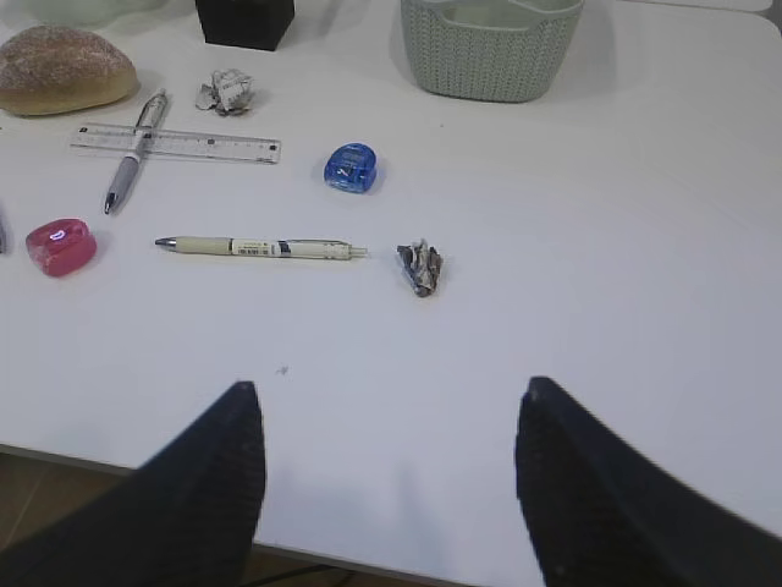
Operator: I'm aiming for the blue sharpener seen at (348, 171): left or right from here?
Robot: left
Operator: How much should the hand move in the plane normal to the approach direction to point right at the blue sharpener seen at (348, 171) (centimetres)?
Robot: left by 2.3 and down by 4.7
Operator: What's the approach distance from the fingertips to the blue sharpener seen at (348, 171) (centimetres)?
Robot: 34.7
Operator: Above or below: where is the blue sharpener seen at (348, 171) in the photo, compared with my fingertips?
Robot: above
